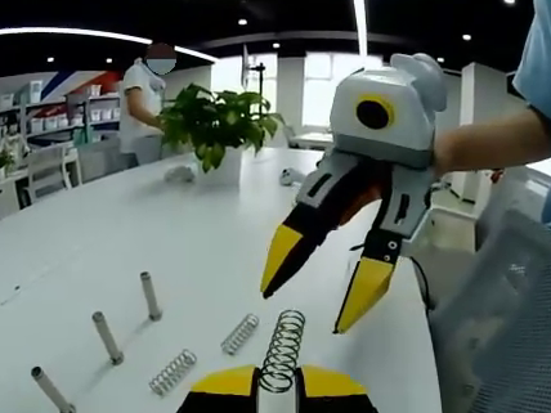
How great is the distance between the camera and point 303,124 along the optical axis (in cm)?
564.4

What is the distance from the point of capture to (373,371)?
20.7 cm

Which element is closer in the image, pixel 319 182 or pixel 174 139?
pixel 319 182

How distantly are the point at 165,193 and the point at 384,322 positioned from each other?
712mm

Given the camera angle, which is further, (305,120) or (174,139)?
(305,120)

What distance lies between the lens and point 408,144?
16.7cm

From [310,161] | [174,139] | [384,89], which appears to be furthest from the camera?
[310,161]

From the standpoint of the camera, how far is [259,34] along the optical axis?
464.5cm

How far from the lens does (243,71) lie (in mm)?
2002

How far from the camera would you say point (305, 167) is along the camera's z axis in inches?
48.80

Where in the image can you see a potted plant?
[214,126]

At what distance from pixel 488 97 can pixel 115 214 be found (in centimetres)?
486.5

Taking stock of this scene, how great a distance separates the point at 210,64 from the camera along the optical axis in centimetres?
573.1

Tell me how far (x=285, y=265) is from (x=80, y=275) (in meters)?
0.362

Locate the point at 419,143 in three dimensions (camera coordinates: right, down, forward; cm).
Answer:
(9.6, -4.5, 16.3)

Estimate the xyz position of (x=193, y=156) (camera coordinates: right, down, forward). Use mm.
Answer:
(-488, -309, 1570)

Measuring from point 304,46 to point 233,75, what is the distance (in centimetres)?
169.2

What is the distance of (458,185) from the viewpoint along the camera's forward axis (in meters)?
3.957
